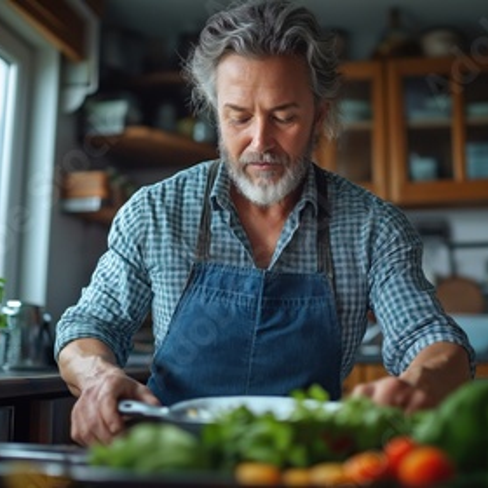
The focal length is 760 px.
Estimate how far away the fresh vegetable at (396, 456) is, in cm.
49.7
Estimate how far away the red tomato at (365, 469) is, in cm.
47.8
